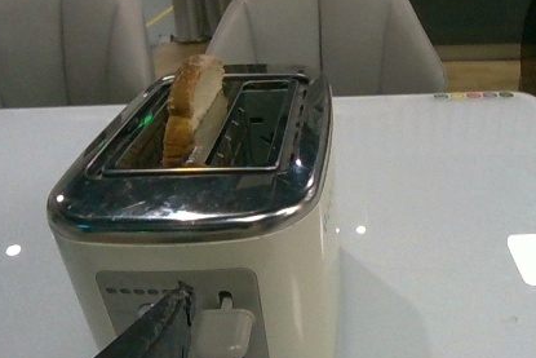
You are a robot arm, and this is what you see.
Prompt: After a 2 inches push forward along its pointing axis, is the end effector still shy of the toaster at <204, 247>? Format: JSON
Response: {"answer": true}

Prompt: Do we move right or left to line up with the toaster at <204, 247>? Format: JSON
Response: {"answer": "left"}

